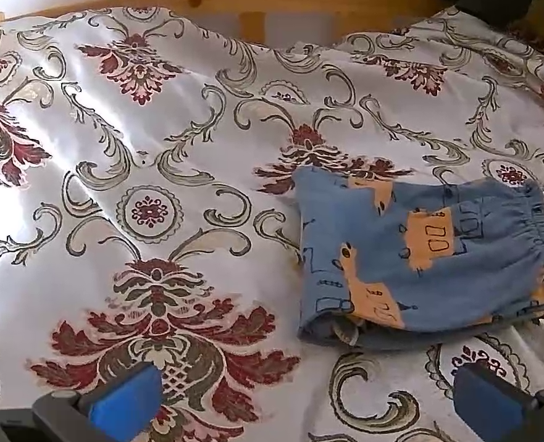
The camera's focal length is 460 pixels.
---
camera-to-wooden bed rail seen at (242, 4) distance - 29.3 inches
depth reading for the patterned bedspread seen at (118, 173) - 17.1 inches
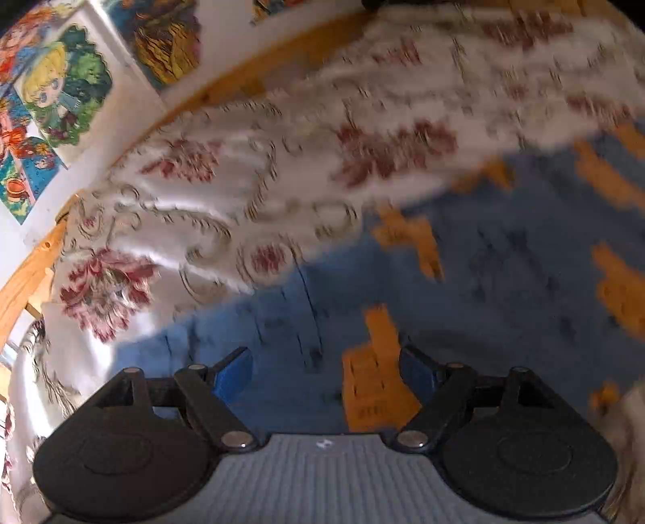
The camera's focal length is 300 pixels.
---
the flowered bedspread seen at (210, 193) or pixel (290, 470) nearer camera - pixel (290, 470)
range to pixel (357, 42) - 19.3 inches
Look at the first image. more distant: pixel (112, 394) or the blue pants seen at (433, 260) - the blue pants seen at (433, 260)
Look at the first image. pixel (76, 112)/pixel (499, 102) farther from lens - pixel (499, 102)
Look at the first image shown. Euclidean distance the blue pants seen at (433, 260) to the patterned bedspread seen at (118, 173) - 11.9 inches
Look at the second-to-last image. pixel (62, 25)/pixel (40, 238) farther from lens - pixel (62, 25)
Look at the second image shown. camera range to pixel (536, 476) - 1.5 inches
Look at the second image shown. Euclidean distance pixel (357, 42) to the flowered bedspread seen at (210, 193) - 18.6 inches
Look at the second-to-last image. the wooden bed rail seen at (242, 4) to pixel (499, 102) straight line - 18.3 inches
